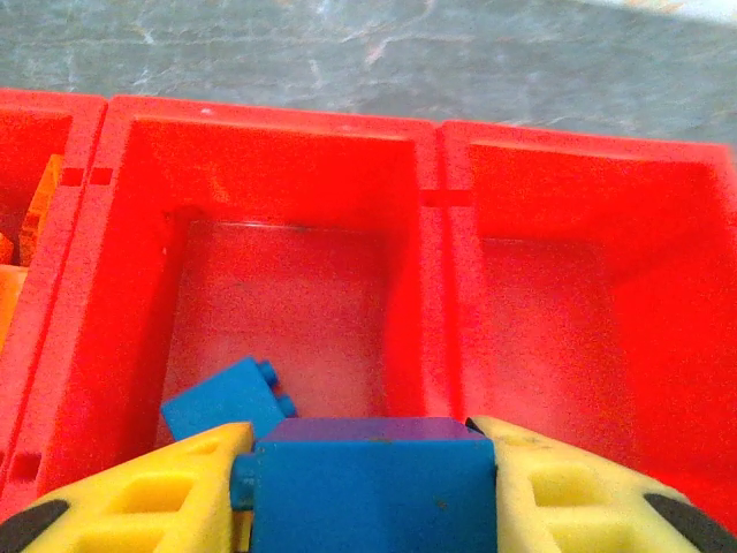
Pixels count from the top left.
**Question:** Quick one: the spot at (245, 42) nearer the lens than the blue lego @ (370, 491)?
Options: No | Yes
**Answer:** No

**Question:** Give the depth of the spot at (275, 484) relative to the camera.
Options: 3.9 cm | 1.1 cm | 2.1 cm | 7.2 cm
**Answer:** 7.2 cm

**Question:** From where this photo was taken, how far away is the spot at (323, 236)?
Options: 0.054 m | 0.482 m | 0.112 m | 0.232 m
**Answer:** 0.232 m

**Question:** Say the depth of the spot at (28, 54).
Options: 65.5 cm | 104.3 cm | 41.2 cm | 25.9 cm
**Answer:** 25.9 cm

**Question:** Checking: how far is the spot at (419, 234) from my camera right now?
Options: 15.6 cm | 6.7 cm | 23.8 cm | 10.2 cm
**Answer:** 15.6 cm

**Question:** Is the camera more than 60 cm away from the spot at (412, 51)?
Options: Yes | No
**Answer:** No

